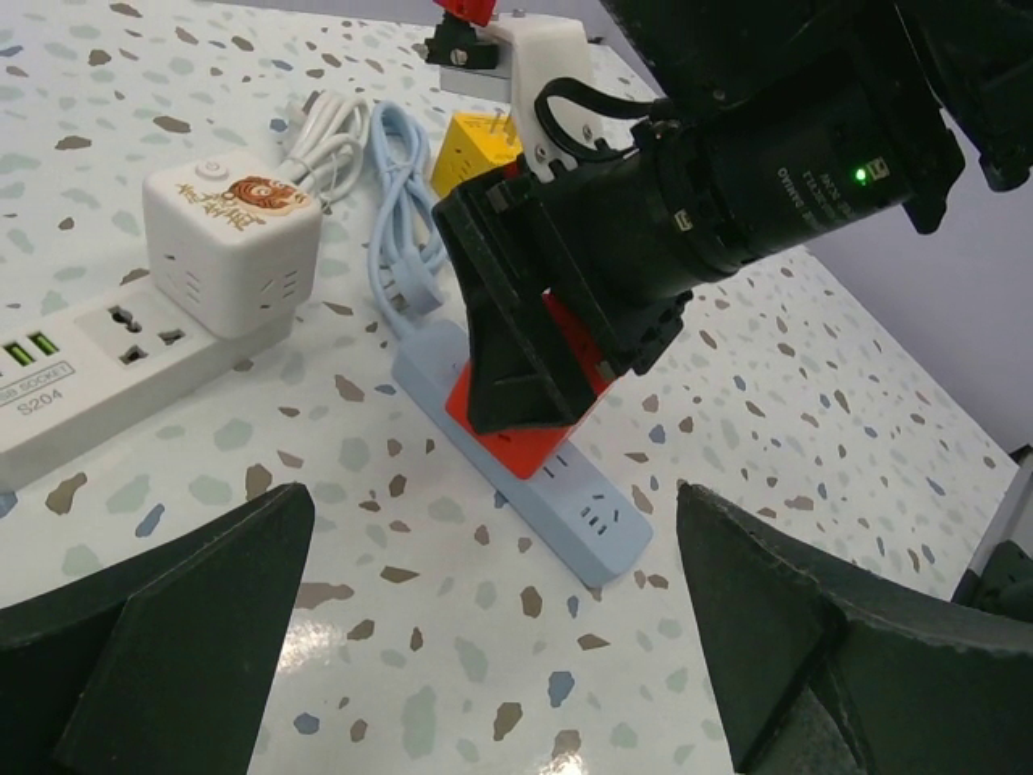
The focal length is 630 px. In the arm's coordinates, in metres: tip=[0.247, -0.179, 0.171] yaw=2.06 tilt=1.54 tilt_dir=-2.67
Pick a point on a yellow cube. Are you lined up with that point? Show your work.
Yellow cube: pixel (481, 144)
Going straight down, the gripper lands at: (350, 679)
Error right in the image ≈ 0.021 m
Error up in the image ≈ 0.340 m
Image right, in the arm's axes = (cos(yaw), sin(yaw)) = (cos(2.06), sin(2.06)) = (-0.470, 0.883)
Image up, in the arm's axes = (-sin(yaw), cos(yaw)) = (-0.883, -0.470)
Move = error right * image right + error up * image up = 0.021 * (-0.470, 0.883) + 0.340 * (-0.883, -0.470) = (-0.310, -0.141) m
Target = tip + move = (0.247, -0.179) + (-0.310, -0.141) = (-0.063, -0.320) m
Length of the move = sqrt((-0.310)^2 + (-0.141)^2) = 0.341 m
Lined up (within 0.02 m)? 0.341 >= 0.02, so no
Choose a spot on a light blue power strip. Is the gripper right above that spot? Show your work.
Light blue power strip: pixel (568, 501)
Going straight down, the gripper lands at: (350, 679)
Error right in the image ≈ 0.095 m
Error up in the image ≈ 0.092 m
Image right, in the arm's axes = (cos(yaw), sin(yaw)) = (cos(2.06), sin(2.06)) = (-0.470, 0.883)
Image up, in the arm's axes = (-sin(yaw), cos(yaw)) = (-0.883, -0.470)
Move = error right * image right + error up * image up = 0.095 * (-0.470, 0.883) + 0.092 * (-0.883, -0.470) = (-0.126, 0.041) m
Target = tip + move = (0.247, -0.179) + (-0.126, 0.041) = (0.121, -0.138) m
Length of the move = sqrt((-0.126)^2 + 0.041^2) = 0.133 m
Lined up (within 0.02 m)? 0.133 >= 0.02, so no
